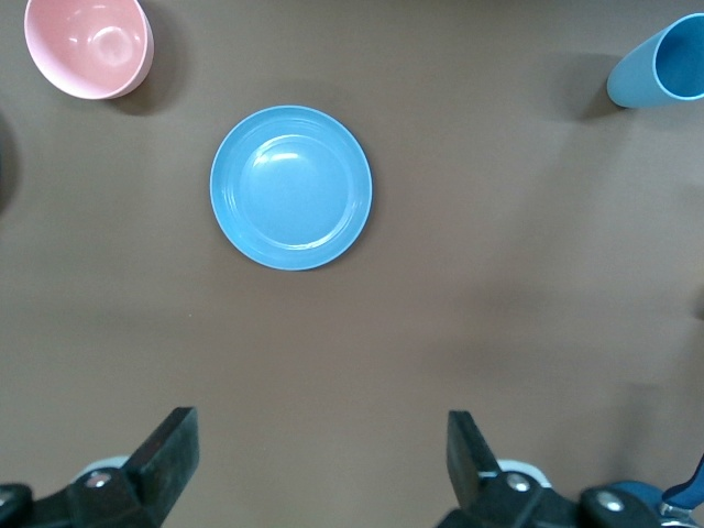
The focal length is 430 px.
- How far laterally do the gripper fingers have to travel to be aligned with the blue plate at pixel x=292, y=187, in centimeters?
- 6.5 cm left
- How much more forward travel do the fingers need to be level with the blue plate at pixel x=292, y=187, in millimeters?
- 392 mm
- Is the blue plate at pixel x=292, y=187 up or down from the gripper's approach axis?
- up
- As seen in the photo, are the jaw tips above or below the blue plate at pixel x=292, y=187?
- below
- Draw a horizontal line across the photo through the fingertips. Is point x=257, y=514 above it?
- no
